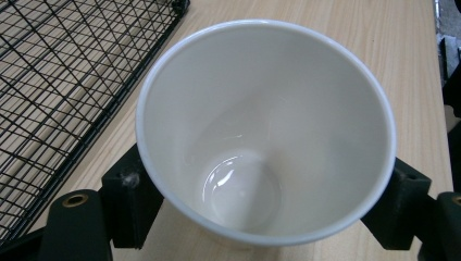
The range from the camera to the white ceramic cup at 245,168 is 14.0cm.
The white ceramic cup at 245,168 is approximately 5.9cm in width.
